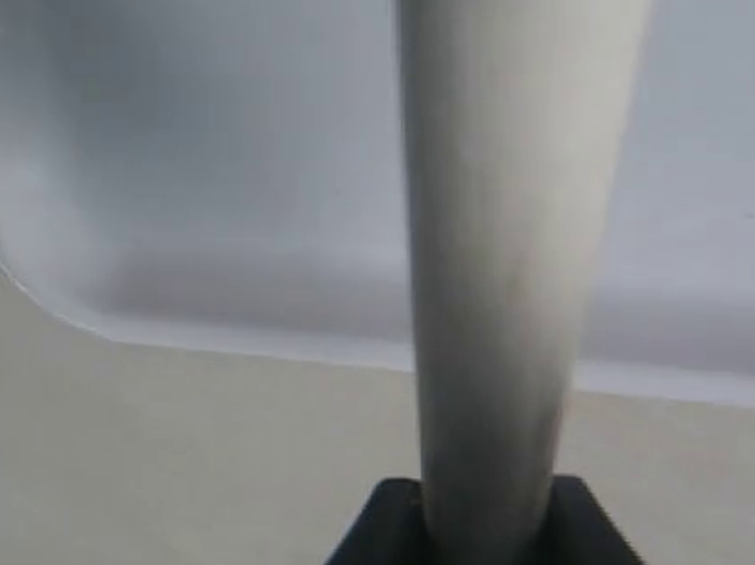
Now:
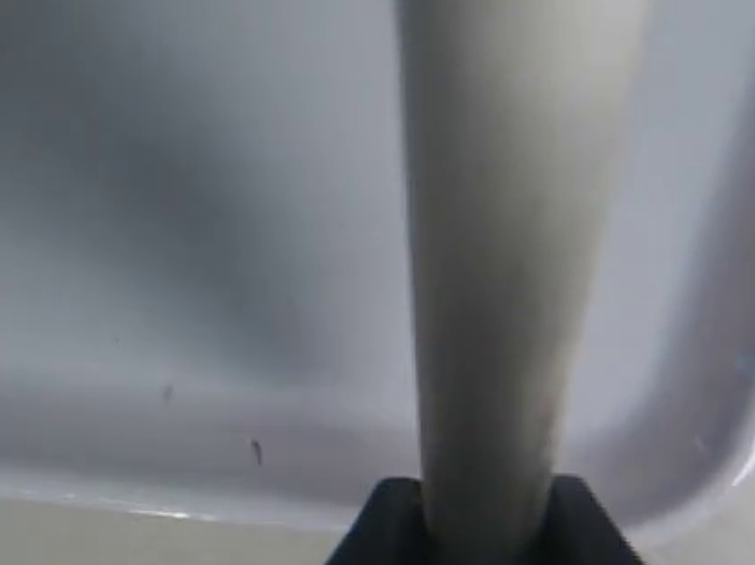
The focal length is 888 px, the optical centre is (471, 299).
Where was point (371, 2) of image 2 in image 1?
out of view
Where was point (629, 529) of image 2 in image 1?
out of view
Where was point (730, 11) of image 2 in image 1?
out of view
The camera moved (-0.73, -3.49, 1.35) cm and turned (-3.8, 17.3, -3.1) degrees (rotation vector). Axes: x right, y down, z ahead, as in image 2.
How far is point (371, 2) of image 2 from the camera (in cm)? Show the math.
Match in image 1: out of view, so can't triangulate
Estimated depth ≈ 12.5 cm
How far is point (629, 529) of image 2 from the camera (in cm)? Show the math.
Match in image 1: out of view, so can't triangulate
Estimated depth ≈ 15.8 cm
